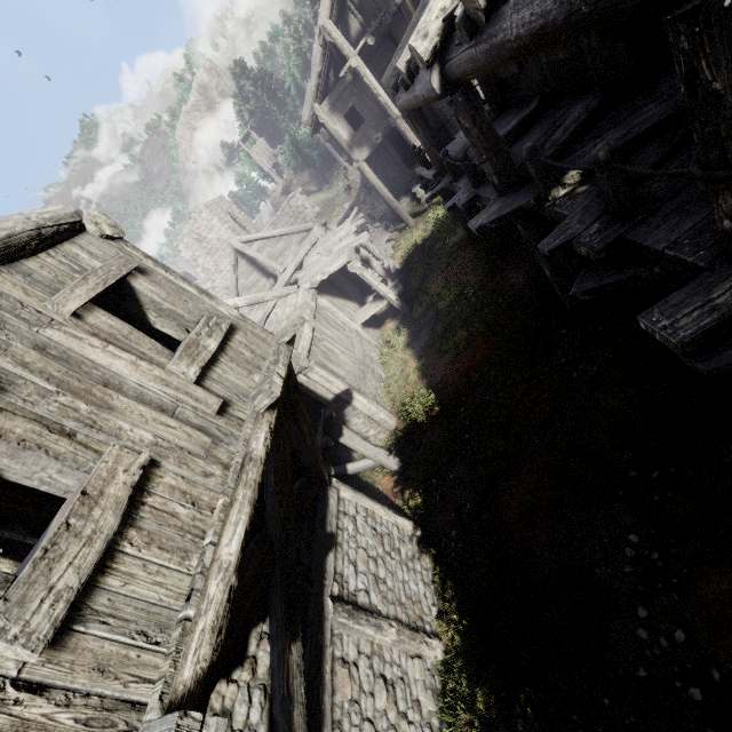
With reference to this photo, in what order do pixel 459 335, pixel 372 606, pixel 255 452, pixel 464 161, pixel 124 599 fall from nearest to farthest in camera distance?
pixel 124 599 → pixel 255 452 → pixel 372 606 → pixel 464 161 → pixel 459 335

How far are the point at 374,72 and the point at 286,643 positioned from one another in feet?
71.6

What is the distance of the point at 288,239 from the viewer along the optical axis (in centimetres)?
2286

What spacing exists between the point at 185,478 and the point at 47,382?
1287 mm

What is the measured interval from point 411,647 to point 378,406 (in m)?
7.11

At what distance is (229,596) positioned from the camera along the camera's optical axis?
2662 millimetres

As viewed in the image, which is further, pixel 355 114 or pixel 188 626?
pixel 355 114

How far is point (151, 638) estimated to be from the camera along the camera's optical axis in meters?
2.28

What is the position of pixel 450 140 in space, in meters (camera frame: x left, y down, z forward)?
(-4.84, -13.02, 21.09)

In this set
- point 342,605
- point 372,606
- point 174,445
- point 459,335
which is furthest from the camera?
point 459,335

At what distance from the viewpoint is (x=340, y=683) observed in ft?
16.7

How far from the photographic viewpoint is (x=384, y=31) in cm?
1570

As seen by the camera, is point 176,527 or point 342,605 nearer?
point 176,527

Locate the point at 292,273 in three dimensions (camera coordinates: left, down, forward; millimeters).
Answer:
(3672, -4583, 18219)

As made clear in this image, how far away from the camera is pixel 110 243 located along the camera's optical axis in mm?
4492

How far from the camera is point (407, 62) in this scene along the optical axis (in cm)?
680

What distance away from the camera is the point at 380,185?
20.1 m

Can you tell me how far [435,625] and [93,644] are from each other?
6.81 metres

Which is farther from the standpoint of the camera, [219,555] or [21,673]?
[219,555]

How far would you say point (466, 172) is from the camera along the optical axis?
7.42 metres

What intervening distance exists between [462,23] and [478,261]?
9287mm

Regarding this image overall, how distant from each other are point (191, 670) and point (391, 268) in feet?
60.2

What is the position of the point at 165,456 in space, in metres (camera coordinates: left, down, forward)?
(1.69, 0.77, 3.08)
